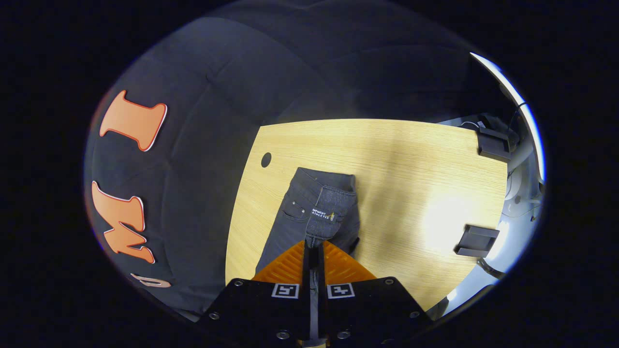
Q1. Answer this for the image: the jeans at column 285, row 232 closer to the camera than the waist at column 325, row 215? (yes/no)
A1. no

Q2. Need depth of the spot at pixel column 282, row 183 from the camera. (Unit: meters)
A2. About 0.420 meters.

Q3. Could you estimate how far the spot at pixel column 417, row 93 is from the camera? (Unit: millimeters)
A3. Roughly 595 millimeters from the viewpoint.

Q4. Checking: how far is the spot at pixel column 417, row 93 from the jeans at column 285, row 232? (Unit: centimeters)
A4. Around 99.5 centimeters.

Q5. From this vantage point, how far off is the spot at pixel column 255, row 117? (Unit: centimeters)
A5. Maybe 57.6 centimeters.

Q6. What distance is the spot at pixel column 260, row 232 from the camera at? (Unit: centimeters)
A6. Somewhere near 42.9 centimeters.

